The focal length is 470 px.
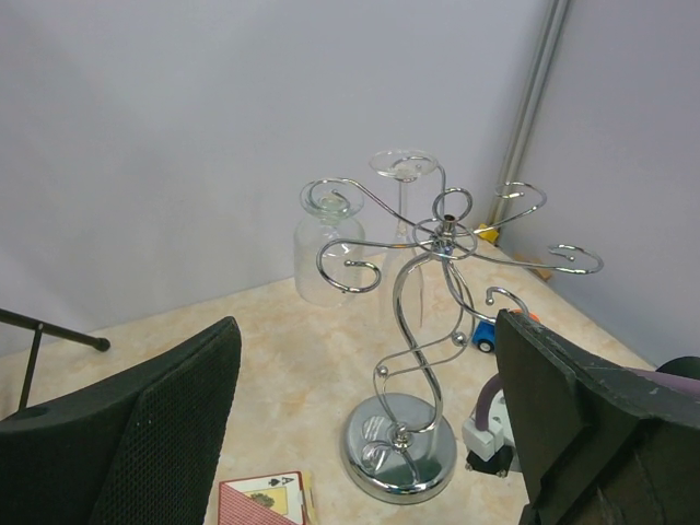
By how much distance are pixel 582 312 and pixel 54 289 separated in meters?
0.896

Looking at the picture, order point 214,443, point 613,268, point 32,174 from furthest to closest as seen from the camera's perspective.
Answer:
point 613,268 → point 32,174 → point 214,443

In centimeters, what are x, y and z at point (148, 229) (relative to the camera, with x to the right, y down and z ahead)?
(-28.4, -4.7, 68.1)

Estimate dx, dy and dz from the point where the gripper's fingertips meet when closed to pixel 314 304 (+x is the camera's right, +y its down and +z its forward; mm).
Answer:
(-67, 52, 658)

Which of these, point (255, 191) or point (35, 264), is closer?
point (35, 264)

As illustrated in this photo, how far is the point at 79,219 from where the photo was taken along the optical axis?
24.72 inches

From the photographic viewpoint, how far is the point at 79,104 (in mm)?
556

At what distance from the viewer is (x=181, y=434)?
101mm

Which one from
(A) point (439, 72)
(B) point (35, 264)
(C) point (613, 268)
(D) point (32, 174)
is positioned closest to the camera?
(D) point (32, 174)

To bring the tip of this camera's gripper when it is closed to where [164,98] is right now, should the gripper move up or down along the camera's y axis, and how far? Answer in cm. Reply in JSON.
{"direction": "up", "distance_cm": 22.3}

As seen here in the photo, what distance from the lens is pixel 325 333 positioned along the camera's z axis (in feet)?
2.474

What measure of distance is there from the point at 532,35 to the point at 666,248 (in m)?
0.440

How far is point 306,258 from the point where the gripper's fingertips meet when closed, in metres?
0.307

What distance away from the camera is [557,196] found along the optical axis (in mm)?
908

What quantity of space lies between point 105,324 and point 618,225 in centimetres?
86.1

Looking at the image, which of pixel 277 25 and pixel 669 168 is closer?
pixel 277 25

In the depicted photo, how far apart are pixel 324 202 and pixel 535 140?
2.172 feet

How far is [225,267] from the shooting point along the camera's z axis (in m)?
0.781

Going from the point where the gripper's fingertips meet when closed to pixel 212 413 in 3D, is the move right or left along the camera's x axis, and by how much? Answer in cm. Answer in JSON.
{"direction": "left", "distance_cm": 4.2}

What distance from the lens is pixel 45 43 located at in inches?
20.08

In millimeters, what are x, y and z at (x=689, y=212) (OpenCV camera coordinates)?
(525, -77, 698)

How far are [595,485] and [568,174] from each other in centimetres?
89.8

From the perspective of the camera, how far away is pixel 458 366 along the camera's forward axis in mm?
715

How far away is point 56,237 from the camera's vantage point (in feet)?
2.054

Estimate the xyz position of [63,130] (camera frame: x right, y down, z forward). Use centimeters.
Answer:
(-33.2, -15.4, 56.3)

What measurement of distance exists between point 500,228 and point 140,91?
0.776 m
